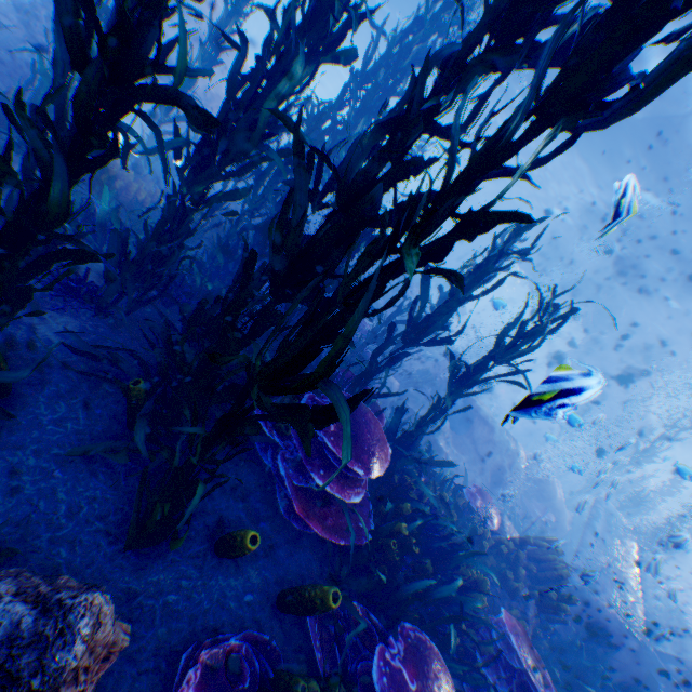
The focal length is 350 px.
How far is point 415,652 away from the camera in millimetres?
2930

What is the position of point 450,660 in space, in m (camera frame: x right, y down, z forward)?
(1.11, 3.35, 3.70)

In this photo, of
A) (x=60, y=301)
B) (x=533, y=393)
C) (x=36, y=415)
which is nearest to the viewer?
(x=533, y=393)

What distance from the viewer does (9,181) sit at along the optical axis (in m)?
1.79

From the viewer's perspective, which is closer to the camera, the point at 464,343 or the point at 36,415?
the point at 36,415

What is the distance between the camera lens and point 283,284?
8.61ft

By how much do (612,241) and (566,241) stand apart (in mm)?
5256

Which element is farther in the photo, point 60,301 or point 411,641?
point 60,301

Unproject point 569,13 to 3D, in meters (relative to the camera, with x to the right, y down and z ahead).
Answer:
(0.90, -1.34, 1.39)

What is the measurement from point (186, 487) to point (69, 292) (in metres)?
2.84

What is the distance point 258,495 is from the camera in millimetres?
3533

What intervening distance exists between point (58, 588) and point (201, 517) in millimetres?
1522

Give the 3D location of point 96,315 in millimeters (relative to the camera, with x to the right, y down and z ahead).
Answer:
(-2839, -351, 3941)

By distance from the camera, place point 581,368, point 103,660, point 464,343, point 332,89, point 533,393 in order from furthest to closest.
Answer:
point 332,89 → point 464,343 → point 581,368 → point 103,660 → point 533,393

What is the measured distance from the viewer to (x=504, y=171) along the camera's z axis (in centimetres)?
181

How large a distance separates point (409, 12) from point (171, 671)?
26.6 metres

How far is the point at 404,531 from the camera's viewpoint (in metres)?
3.86

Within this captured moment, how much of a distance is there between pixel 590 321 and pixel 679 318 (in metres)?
5.73

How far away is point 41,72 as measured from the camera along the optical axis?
5055 millimetres

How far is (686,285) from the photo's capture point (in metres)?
18.2

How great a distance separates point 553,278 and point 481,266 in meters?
29.9

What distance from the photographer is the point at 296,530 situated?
3611 mm
